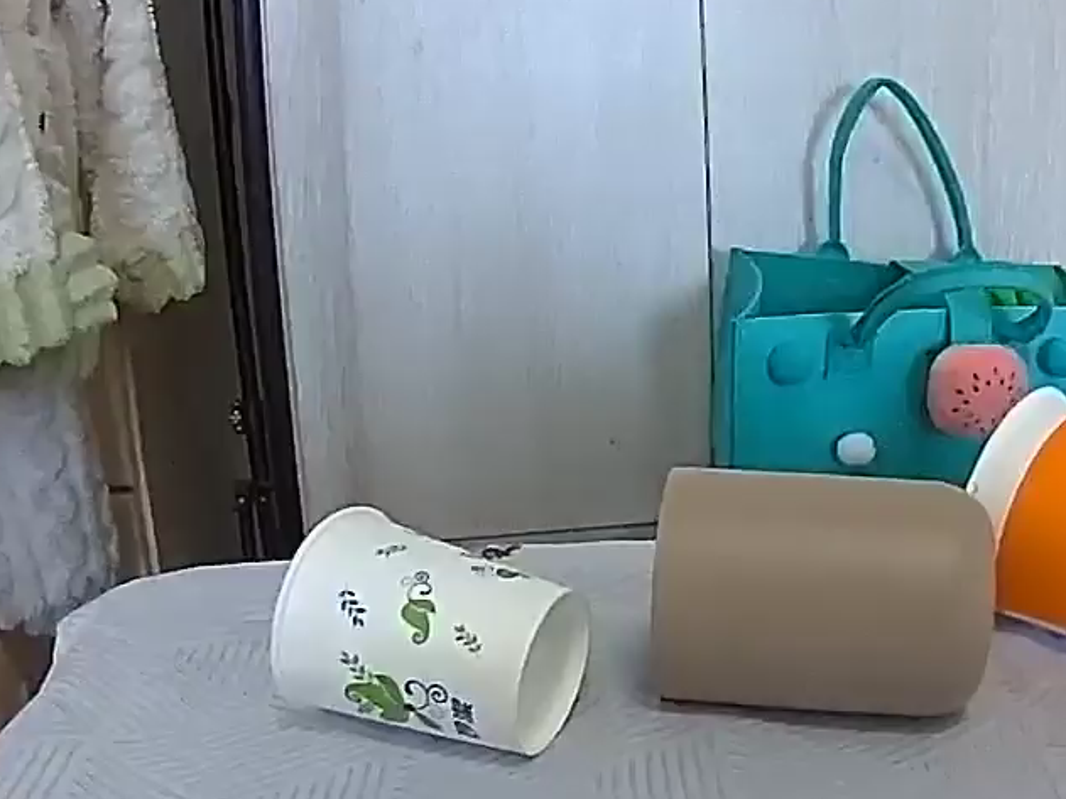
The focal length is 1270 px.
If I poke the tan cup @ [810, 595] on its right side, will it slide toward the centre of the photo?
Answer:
Yes.
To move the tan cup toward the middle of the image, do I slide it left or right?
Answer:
Left.
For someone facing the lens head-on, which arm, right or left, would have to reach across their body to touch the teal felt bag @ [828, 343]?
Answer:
Right.
